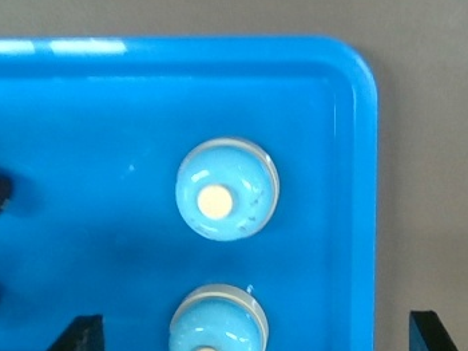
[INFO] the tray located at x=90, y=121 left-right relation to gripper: left
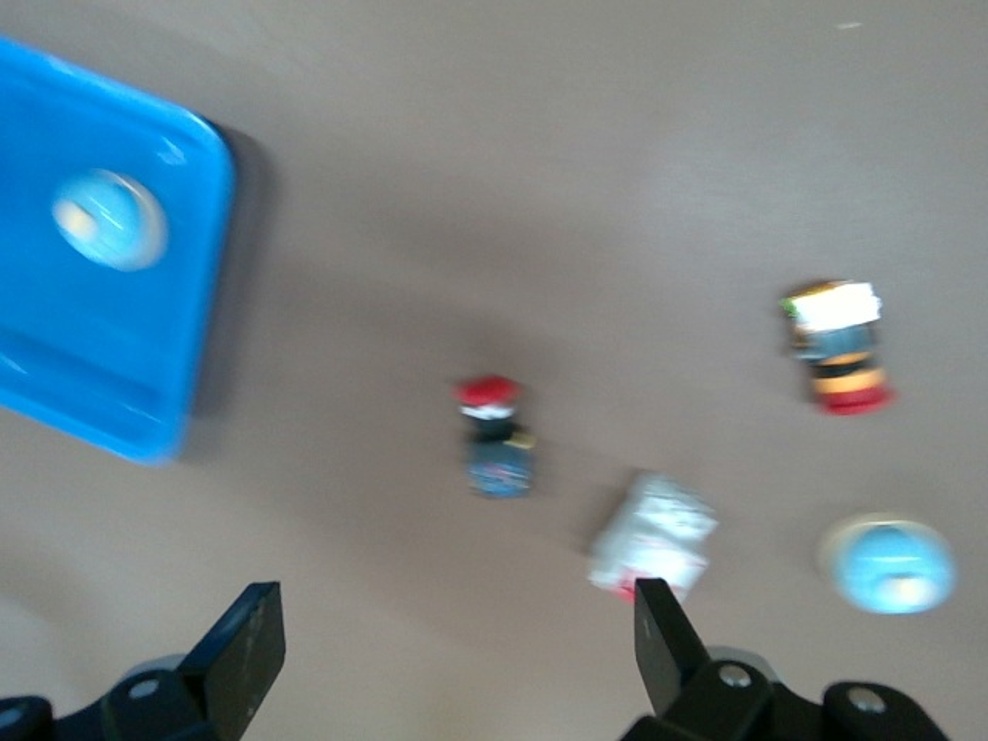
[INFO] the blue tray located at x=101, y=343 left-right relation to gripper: left
